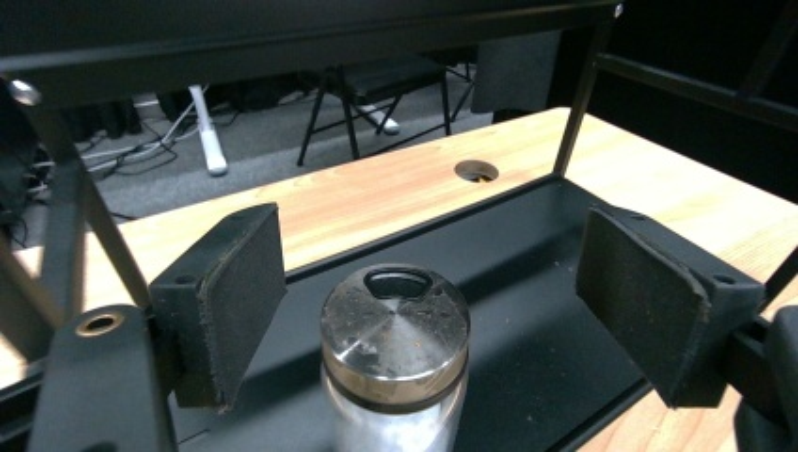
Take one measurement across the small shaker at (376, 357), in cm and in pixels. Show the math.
Real size ≈ 4.9 cm
Endpoints: (322, 357), (467, 357)
Size in pixels = 467 - 322 = 145 px
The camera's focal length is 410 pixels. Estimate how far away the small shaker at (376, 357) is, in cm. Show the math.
Distance from the camera = focal length × real size / size in pixels = 410 × 4.9 / 145 = 13.9 cm
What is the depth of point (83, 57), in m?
0.168
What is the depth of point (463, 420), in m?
0.224
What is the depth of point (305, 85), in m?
2.237
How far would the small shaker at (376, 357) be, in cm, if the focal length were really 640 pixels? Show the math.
Distance from the camera = focal length × real size / size in pixels = 640 × 4.9 / 145 = 21.6 cm
